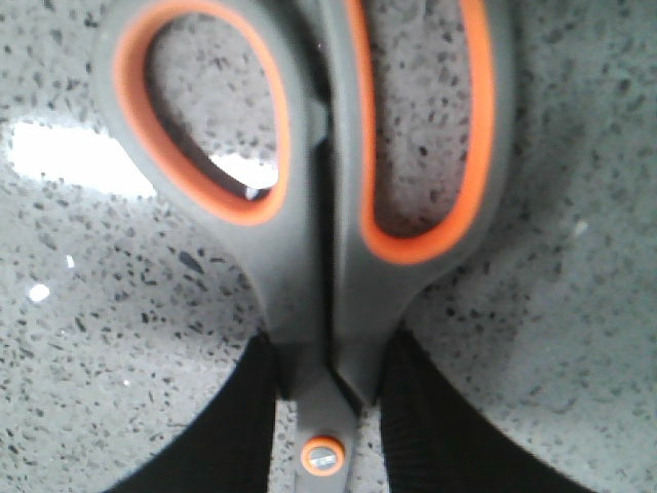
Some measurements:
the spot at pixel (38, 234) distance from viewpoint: 101 millimeters
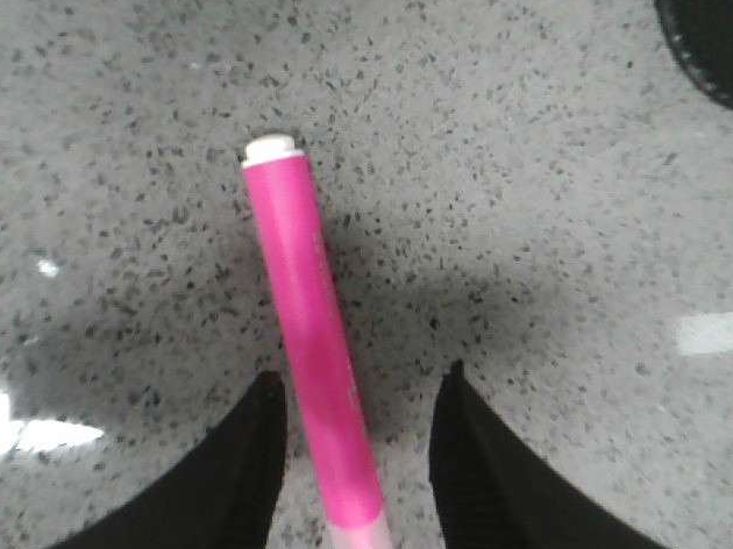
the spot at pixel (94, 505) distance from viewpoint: 142 millimeters
